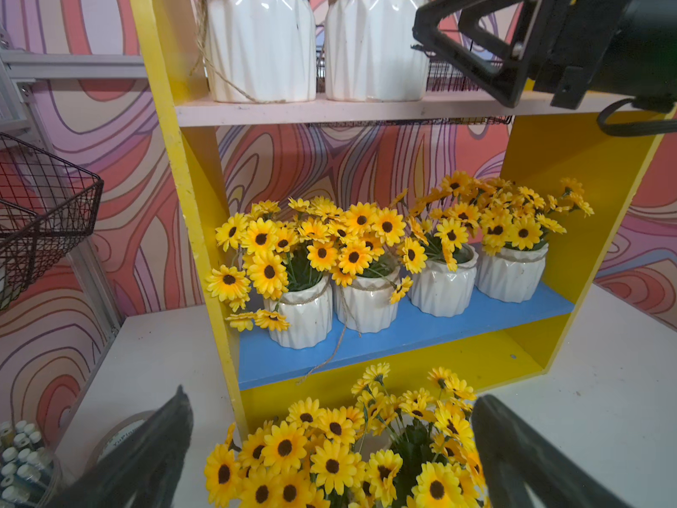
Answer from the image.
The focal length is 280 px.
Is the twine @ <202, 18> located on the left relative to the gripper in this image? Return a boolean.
true
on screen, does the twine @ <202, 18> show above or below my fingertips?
above
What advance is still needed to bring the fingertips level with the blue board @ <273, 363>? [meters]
0.186
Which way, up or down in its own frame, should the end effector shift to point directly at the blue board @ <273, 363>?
down
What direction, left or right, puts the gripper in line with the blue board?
left
